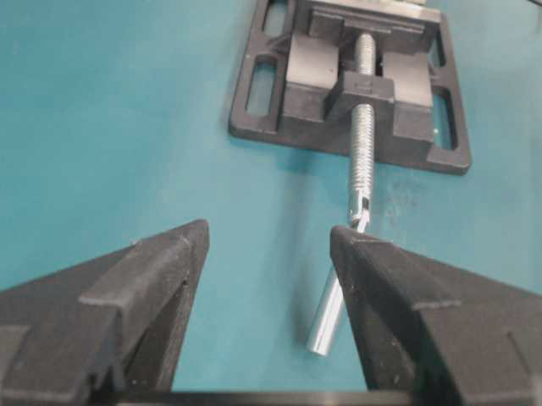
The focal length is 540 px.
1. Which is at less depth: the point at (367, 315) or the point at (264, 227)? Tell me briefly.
The point at (367, 315).
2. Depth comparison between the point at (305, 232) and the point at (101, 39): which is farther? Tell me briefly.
Looks like the point at (101, 39).
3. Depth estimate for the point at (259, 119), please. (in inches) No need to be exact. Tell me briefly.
Roughly 14 inches from the viewpoint.
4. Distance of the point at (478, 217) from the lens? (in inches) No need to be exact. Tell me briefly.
Looks like 13 inches.
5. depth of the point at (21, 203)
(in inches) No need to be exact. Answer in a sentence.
The point at (21, 203) sits about 12 inches away.
